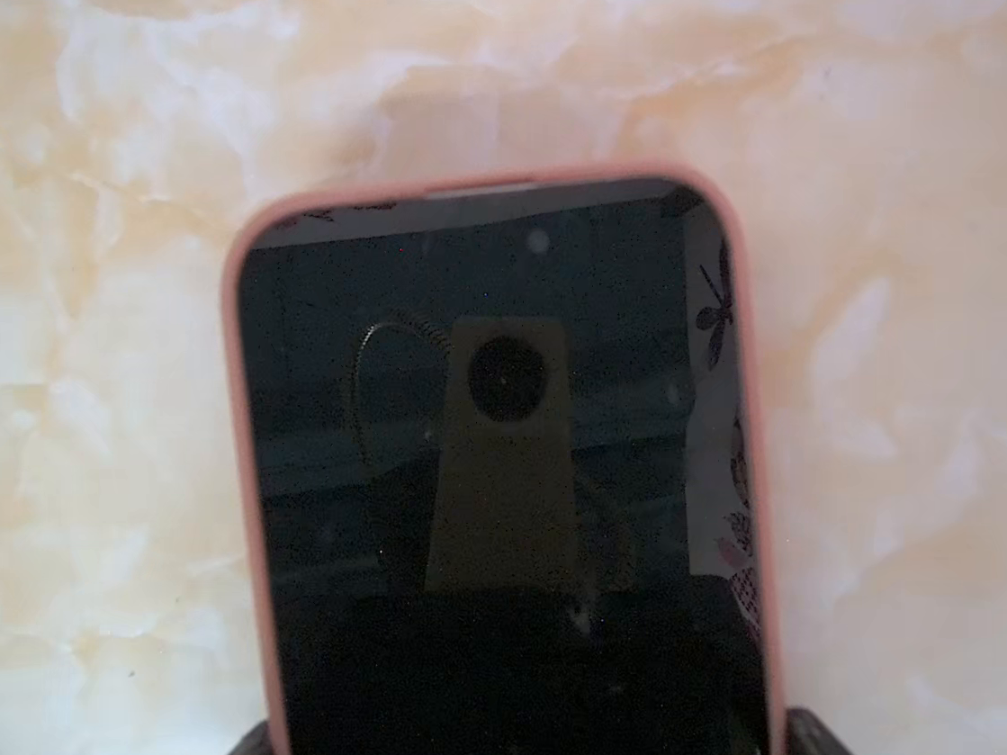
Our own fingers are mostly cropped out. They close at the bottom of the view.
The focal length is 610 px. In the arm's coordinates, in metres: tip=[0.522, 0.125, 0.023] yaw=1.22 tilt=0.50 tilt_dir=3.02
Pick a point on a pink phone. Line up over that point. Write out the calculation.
Pink phone: pixel (490, 450)
Spot straight below the gripper: (527, 747)
Error right in the image ≈ -0.005 m
Error up in the image ≈ 0.044 m
Image right, in the arm's axes = (cos(yaw), sin(yaw)) = (cos(1.22), sin(1.22)) = (0.344, 0.939)
Image up, in the arm's axes = (-sin(yaw), cos(yaw)) = (-0.939, 0.344)
Move = error right × image right + error up × image up = -0.005 × (0.344, 0.939) + 0.044 × (-0.939, 0.344) = (-0.043, 0.010) m
Goal = tip + move = (0.522, 0.125) + (-0.043, 0.010) = (0.479, 0.135) m
Length of the move = √((-0.043)² + 0.010²) = 0.044 m
Lined up before moving (within 0.02 m)? 0.044 ≥ 0.02, so no
